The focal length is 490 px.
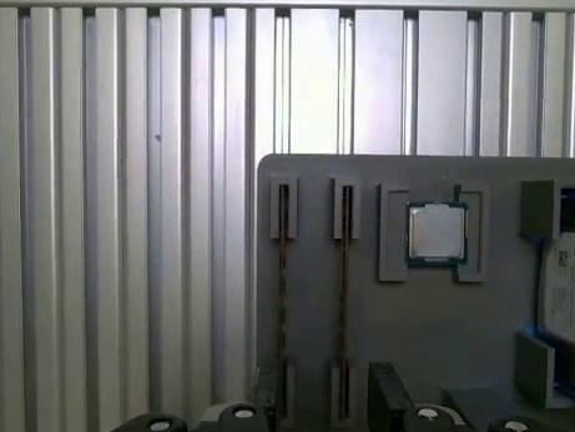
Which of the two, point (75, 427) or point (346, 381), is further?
point (75, 427)

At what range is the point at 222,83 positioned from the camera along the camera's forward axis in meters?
0.303

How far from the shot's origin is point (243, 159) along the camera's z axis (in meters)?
0.305

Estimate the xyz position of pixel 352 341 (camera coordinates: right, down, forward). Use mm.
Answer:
(40, 77, 300)

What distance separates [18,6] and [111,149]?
4.07 inches

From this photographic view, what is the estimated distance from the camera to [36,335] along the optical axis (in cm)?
30.9

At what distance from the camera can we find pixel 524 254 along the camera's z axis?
0.297 m

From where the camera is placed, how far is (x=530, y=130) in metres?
0.306

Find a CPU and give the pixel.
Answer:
(437, 232)

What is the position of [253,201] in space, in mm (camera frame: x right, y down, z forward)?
(-21, -9, 305)

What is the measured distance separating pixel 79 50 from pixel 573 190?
0.976 feet

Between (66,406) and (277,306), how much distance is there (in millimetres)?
150

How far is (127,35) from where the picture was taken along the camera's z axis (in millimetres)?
303

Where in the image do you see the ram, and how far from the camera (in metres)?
(343,295), 0.295 metres

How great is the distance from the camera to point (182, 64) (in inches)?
11.94

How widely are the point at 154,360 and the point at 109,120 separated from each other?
15.2 centimetres

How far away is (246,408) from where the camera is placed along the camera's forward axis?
0.115m
